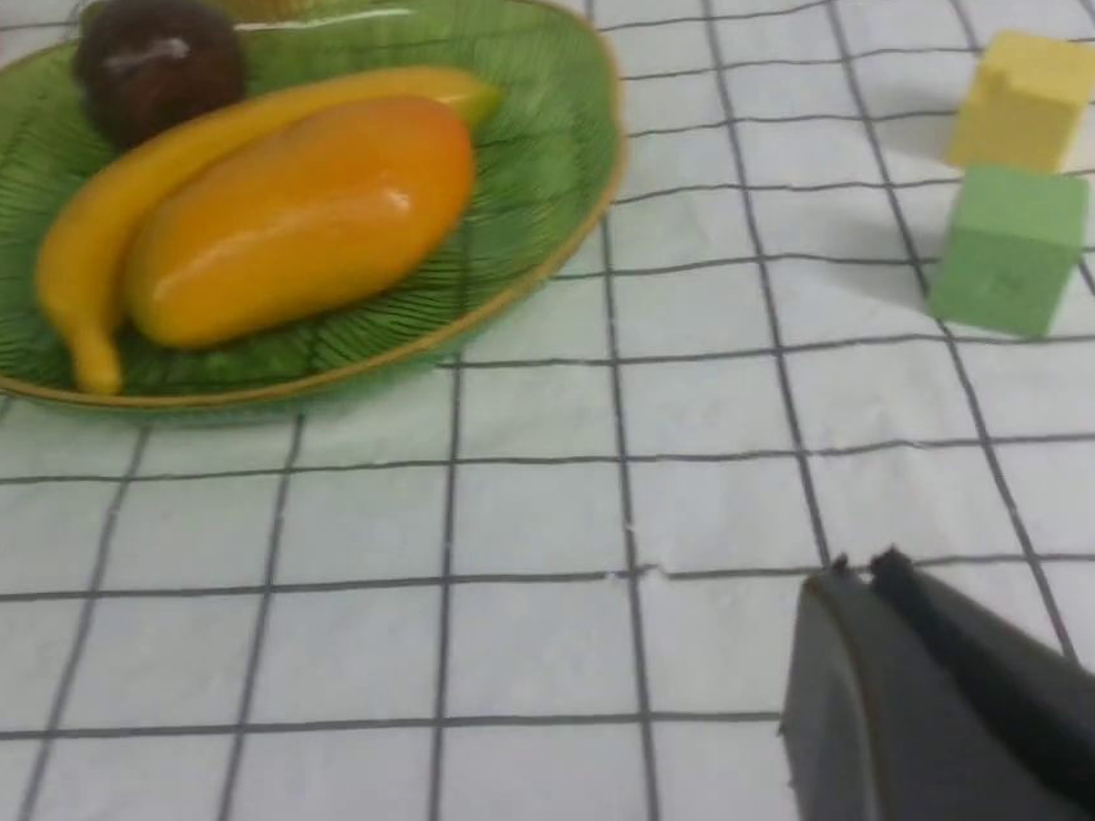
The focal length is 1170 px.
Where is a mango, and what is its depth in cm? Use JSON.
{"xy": [304, 223], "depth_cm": 34.4}
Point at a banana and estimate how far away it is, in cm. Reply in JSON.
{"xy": [93, 230], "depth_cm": 36.7}
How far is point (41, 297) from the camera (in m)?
0.361
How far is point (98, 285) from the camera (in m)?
0.360
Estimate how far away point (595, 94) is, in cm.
39.8
